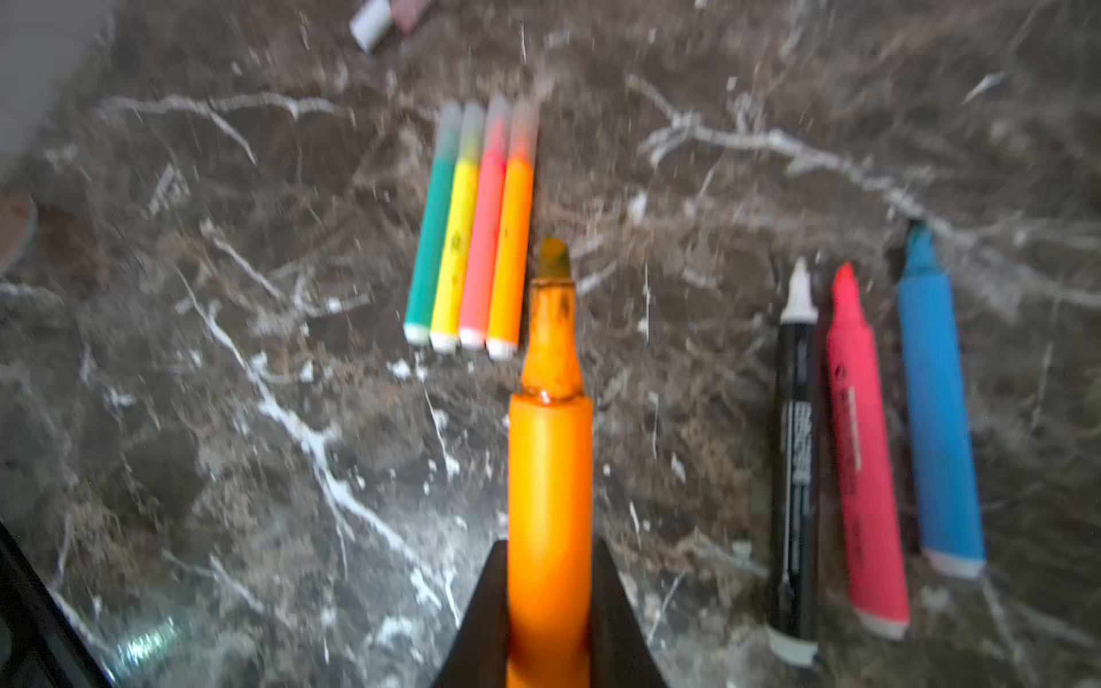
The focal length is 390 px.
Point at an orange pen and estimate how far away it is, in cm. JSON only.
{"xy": [552, 407], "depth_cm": 6.7}
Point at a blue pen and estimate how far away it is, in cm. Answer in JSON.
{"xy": [949, 519], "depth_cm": 12.7}
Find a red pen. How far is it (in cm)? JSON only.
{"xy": [873, 548], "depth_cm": 13.0}
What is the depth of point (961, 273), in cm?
15.4
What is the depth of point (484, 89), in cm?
24.0
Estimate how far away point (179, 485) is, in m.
0.233
